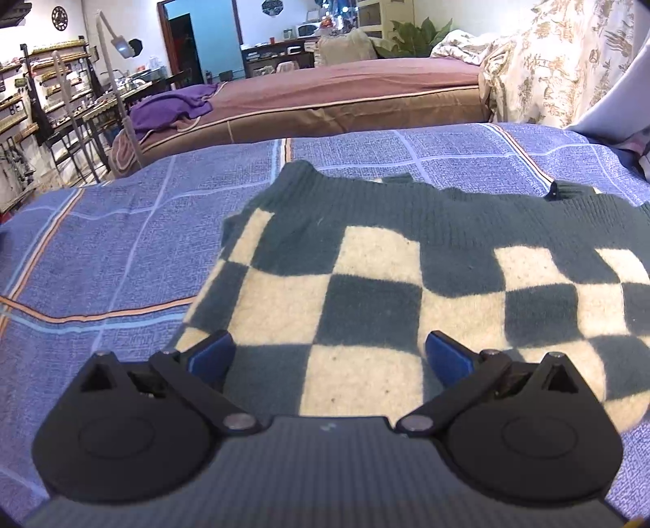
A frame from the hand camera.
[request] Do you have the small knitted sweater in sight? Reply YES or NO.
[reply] YES.
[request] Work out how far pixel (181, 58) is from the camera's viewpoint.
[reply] About 351 cm.
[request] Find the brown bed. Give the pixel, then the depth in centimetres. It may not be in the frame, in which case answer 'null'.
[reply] (325, 98), 72 cm
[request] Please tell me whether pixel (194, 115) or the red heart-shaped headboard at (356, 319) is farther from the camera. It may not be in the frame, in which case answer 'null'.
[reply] null
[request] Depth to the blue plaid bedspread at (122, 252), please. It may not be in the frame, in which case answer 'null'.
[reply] About 26 cm.
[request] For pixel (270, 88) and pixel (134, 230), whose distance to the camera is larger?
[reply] Pixel (270, 88).
